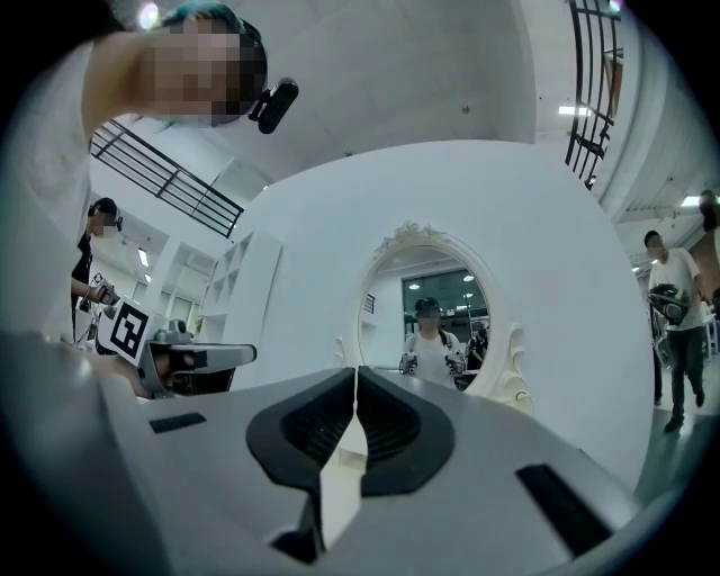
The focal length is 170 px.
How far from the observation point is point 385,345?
60.2 cm

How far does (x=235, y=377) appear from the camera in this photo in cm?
79.4

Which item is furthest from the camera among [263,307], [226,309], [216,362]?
[263,307]

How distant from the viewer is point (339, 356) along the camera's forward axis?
61.5cm

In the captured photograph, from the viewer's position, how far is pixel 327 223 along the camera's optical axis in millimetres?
1046

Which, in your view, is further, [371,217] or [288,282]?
[288,282]

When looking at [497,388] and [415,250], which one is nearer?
[497,388]

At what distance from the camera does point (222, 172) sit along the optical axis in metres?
2.968

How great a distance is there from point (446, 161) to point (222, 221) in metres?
3.958

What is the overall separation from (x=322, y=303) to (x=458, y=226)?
682 mm

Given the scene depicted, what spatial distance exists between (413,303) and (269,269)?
1.036 m

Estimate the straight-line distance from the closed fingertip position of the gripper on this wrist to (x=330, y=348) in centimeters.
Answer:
64.2

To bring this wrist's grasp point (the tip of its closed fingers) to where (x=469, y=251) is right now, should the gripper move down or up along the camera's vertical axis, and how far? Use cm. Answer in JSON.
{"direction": "up", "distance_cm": 16.0}

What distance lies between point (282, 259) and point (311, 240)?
29.8cm

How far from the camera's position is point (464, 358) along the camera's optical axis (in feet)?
1.474

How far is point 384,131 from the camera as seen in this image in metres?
3.263

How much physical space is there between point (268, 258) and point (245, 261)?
0.184 m

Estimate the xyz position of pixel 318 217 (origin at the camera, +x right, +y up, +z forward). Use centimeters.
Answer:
(-30.3, 47.1, 114.2)

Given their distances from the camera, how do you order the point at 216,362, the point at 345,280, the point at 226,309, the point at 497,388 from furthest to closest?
the point at 226,309
the point at 345,280
the point at 497,388
the point at 216,362

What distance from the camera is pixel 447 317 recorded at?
52.9cm

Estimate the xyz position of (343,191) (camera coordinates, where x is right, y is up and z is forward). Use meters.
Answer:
(-0.126, 0.651, 1.109)

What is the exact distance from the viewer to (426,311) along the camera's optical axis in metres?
0.574

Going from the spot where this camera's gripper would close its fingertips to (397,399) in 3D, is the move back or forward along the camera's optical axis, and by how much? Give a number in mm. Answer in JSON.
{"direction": "back", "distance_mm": 35}

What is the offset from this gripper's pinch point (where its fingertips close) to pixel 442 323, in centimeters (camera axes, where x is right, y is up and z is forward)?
(27.9, -7.9, 42.4)

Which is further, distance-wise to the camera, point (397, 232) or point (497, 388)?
point (397, 232)

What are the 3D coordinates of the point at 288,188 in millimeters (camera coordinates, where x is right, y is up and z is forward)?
(-924, 1211, 1890)

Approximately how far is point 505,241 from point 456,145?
0.723 metres
